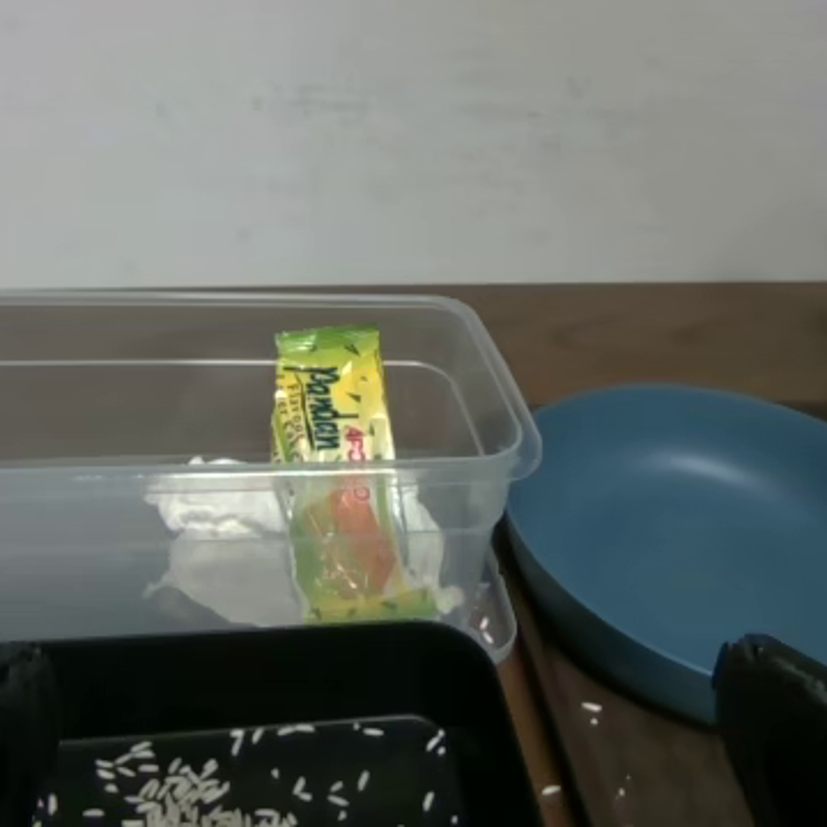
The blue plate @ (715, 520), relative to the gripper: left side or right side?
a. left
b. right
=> b.
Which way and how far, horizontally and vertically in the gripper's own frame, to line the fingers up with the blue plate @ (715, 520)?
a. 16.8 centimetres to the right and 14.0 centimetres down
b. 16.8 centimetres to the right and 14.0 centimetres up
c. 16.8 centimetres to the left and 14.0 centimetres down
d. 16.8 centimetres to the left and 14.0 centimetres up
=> a.
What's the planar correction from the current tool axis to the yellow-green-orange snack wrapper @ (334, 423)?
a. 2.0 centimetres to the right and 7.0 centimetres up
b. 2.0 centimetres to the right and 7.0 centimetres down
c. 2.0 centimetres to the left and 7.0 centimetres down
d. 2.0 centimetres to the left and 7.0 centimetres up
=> c.
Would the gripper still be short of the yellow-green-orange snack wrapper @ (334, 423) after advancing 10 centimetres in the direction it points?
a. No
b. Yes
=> b.
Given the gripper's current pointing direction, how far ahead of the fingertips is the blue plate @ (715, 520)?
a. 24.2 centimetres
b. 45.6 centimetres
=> a.
